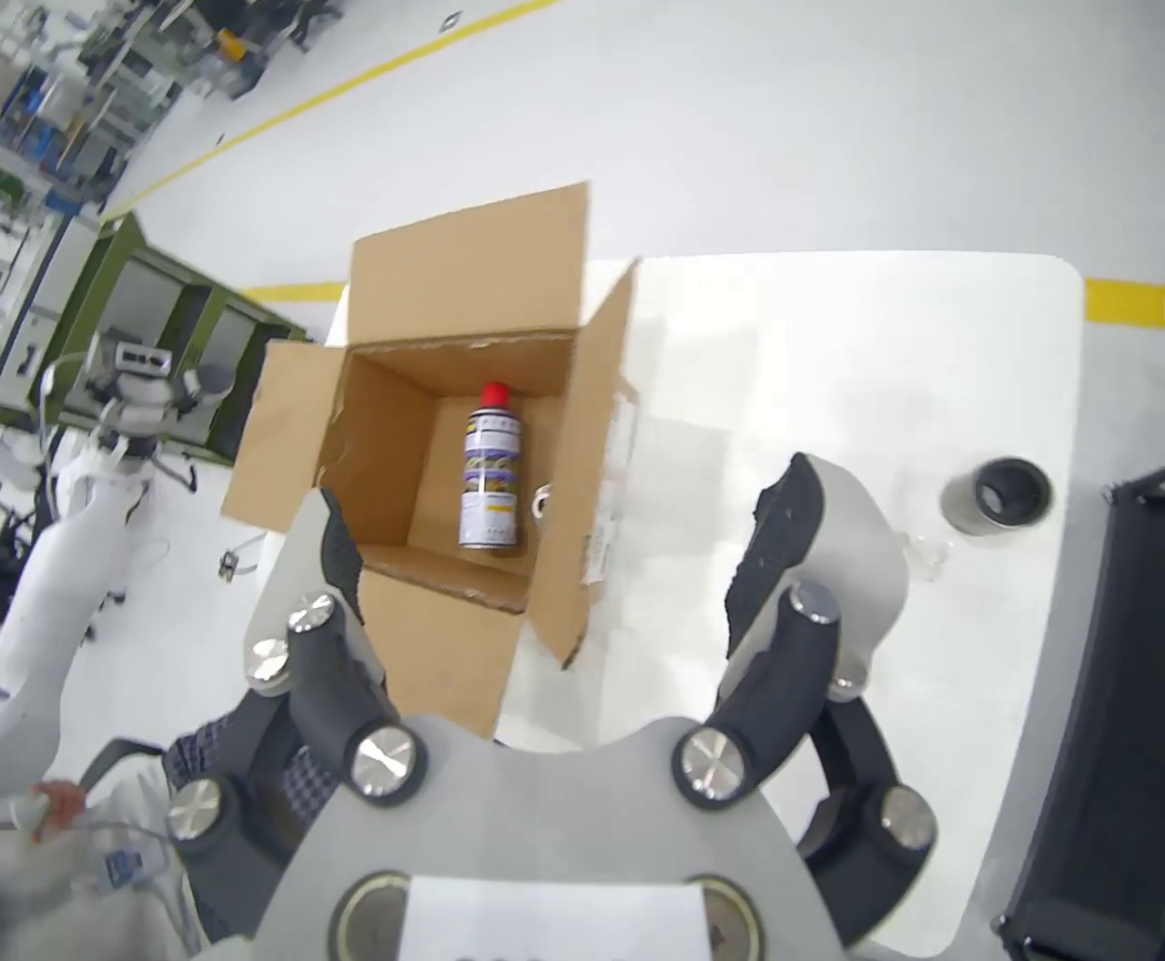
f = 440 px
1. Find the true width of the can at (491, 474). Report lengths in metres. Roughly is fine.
Somewhere near 0.06 m.
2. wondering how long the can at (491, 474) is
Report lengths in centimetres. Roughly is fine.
It measures roughly 20 cm.
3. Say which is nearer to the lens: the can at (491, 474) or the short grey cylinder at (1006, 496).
Pretty sure it's the short grey cylinder.
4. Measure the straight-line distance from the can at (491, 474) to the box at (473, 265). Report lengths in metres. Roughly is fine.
Straight line: 0.21 m.
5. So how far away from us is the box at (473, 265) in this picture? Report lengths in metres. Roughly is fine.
Its depth is about 0.40 m.
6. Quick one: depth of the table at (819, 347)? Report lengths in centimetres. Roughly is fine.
Roughly 42 cm from the viewpoint.
